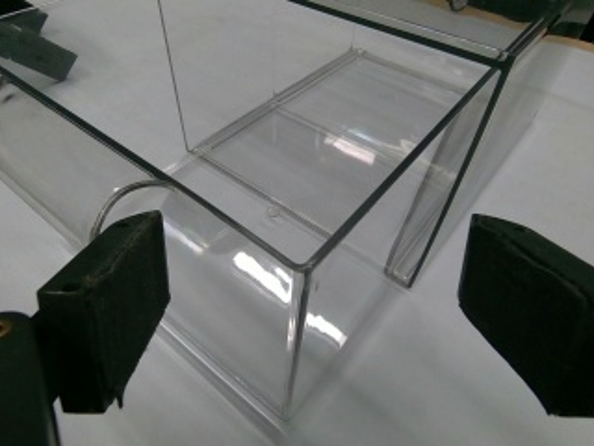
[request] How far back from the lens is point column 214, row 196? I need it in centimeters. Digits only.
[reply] 22.4
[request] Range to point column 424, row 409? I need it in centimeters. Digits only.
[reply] 15.6
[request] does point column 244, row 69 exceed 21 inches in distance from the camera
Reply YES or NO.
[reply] NO
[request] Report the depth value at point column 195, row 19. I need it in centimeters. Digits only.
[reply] 19.2
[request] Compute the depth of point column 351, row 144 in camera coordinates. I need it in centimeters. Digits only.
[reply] 26.2
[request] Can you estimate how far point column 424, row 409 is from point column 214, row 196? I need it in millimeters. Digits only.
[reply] 146
